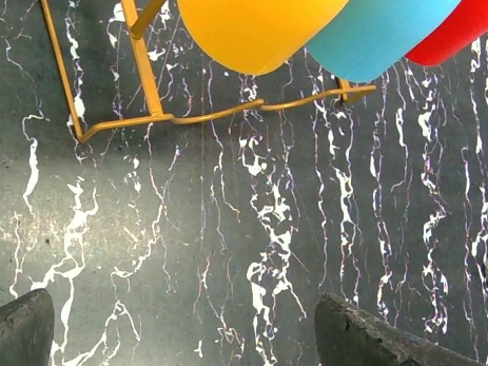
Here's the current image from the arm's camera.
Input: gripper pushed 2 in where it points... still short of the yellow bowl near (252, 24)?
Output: yes
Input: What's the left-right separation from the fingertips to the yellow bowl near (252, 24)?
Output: 1.4 in right, more or less.
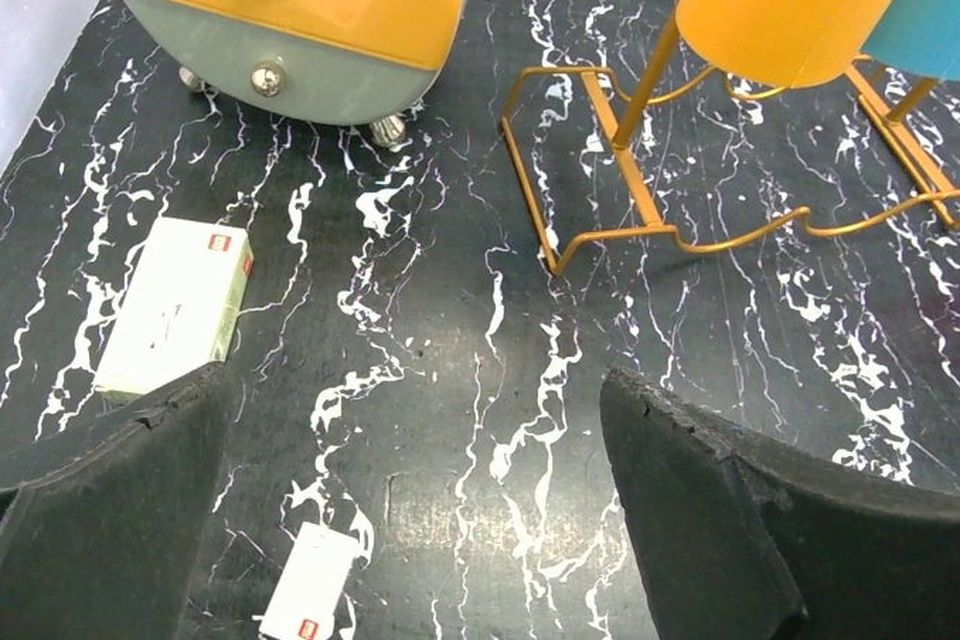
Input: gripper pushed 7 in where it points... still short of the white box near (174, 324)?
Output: no
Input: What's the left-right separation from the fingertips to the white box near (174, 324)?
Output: 5.4 in left, more or less.
